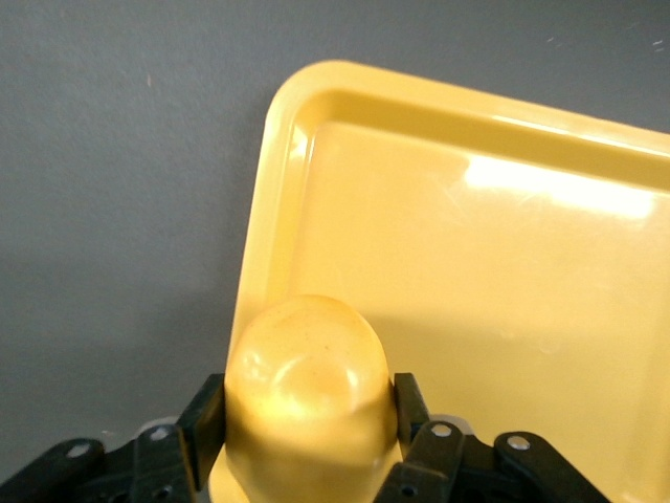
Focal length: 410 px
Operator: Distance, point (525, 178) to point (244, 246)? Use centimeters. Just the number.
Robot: 17.6
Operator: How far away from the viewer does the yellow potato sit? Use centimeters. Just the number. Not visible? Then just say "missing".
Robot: 13.7
